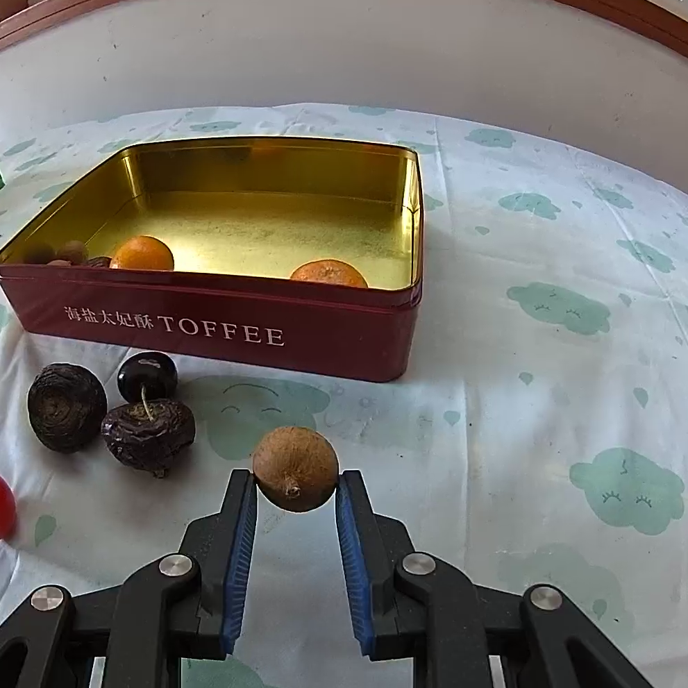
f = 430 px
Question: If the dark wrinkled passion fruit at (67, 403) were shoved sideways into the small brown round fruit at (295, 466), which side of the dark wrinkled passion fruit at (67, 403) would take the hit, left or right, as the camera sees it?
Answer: right

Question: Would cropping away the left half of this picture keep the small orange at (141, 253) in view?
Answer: no

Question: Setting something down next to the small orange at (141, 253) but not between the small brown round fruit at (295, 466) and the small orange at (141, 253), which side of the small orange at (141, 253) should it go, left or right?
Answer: left

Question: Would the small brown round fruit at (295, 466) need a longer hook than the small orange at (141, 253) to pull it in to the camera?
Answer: no

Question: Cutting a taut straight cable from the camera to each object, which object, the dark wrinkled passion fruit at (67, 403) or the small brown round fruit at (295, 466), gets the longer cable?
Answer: the dark wrinkled passion fruit

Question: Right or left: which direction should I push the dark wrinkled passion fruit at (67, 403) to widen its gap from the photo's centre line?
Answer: left

